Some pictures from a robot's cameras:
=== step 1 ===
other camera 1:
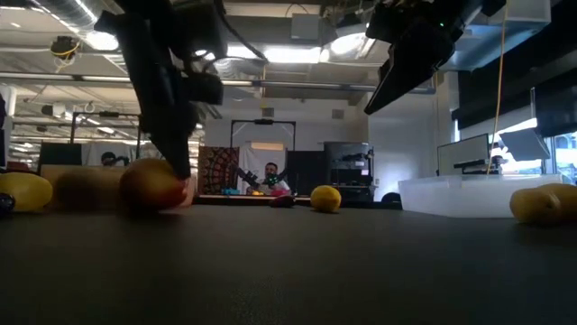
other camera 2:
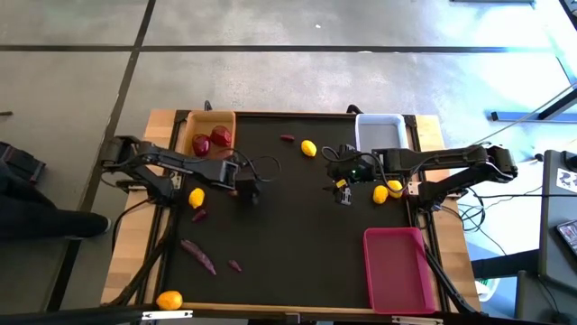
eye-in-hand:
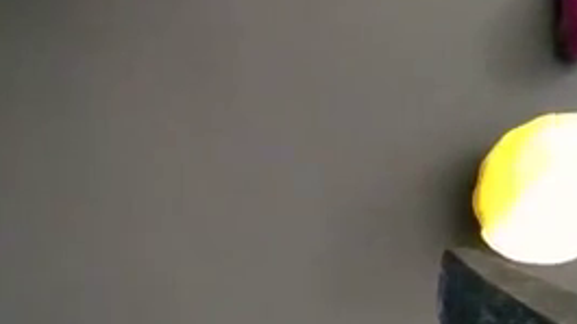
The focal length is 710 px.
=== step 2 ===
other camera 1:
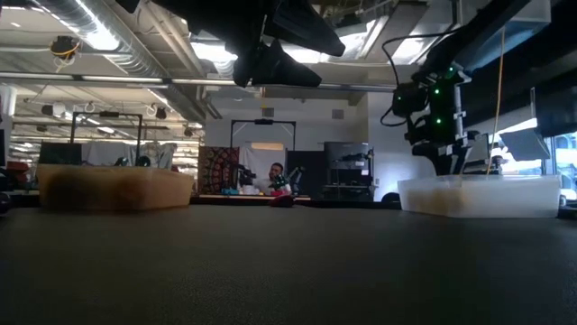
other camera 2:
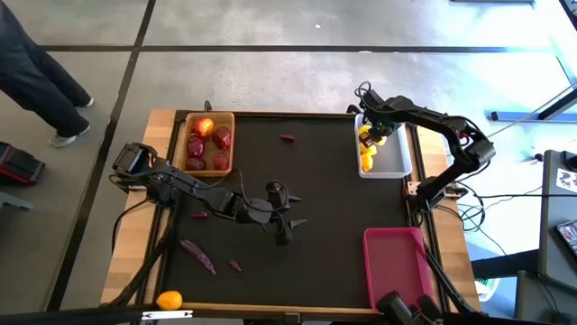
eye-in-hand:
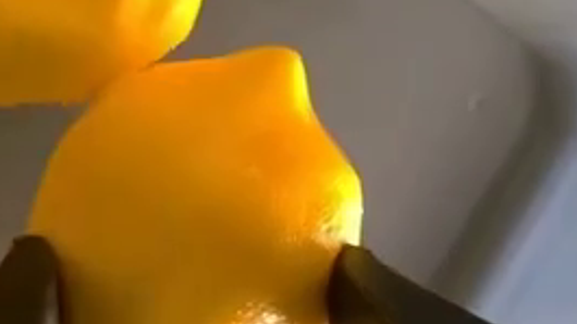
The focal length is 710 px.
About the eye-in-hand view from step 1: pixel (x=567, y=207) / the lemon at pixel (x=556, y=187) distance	0.009 meters
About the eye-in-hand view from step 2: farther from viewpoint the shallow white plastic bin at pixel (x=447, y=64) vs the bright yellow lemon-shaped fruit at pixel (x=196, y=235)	the shallow white plastic bin
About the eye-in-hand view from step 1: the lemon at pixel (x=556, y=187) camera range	0.280 meters
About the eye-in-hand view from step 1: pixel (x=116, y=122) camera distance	0.271 meters
